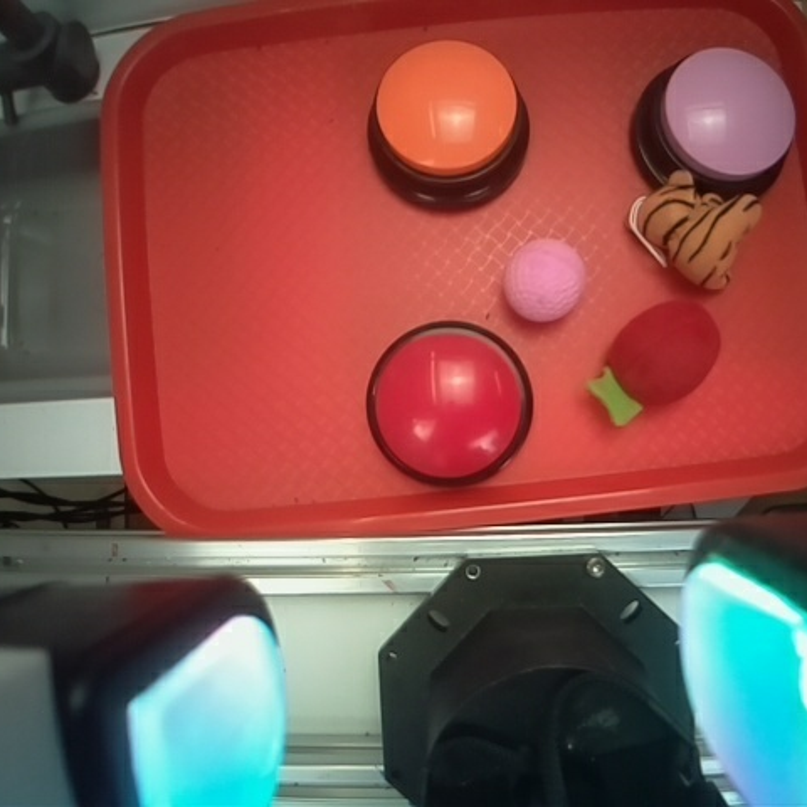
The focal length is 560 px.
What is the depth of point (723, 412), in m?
0.301
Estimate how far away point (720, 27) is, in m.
0.305
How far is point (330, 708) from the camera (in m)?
0.289
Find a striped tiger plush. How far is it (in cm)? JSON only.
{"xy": [691, 231], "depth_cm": 26.6}
